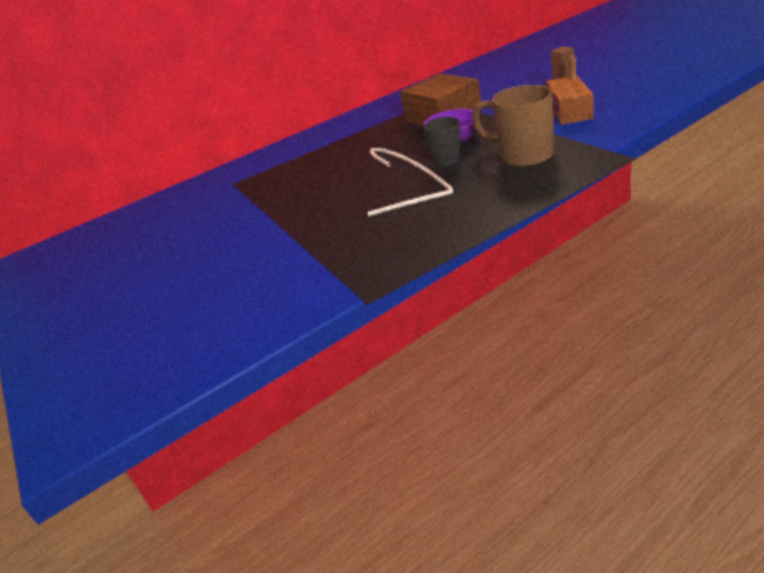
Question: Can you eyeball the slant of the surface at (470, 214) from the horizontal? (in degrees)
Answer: 0

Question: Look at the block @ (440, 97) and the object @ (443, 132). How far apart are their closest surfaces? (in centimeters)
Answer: 9

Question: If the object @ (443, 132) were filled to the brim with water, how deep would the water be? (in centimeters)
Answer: 5

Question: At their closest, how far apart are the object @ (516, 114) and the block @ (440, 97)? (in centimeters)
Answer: 11

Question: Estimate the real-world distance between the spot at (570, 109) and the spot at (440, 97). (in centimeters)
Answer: 19

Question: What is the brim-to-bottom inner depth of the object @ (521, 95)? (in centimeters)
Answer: 8

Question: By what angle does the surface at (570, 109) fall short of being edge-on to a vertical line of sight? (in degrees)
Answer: 0

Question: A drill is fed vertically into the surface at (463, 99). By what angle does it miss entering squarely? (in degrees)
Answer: 89

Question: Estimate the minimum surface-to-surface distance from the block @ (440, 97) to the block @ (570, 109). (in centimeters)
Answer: 10

